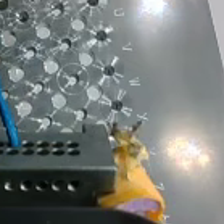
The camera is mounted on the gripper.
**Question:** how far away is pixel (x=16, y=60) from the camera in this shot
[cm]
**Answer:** 26.6

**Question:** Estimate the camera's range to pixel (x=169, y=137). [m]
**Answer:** 0.278

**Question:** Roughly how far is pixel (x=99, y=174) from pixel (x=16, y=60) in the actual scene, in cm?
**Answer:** 16.5

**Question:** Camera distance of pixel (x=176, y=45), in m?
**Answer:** 0.282

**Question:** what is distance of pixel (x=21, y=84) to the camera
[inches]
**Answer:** 10.4

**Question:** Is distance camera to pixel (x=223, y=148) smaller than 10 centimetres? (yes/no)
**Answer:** no

